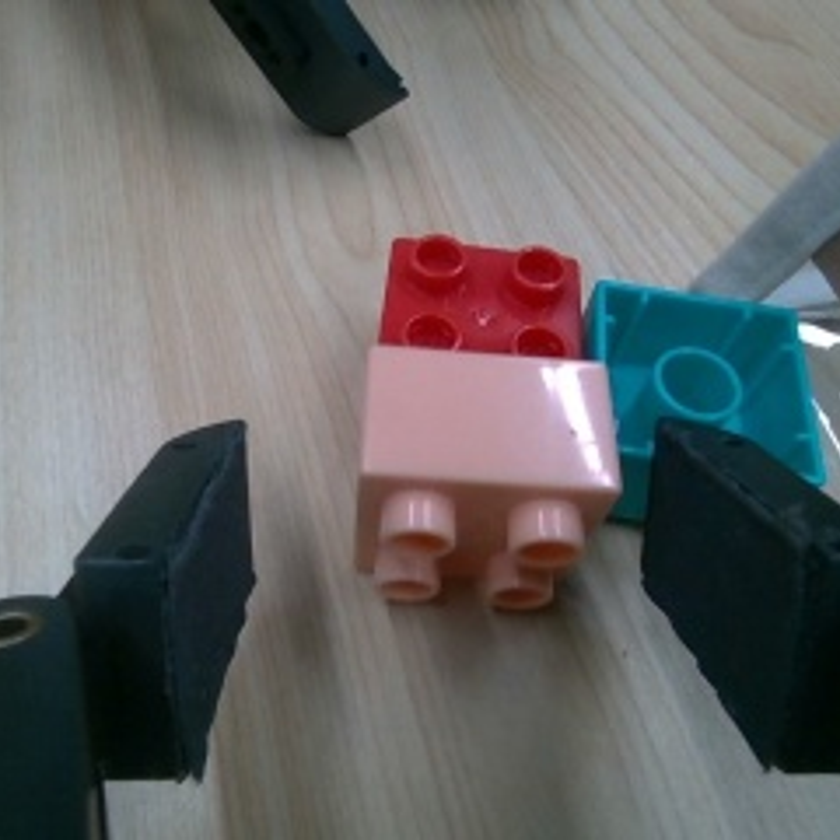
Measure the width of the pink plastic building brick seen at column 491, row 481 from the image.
Around 3.0 cm.
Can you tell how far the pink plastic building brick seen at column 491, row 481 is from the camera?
Around 8.9 cm.
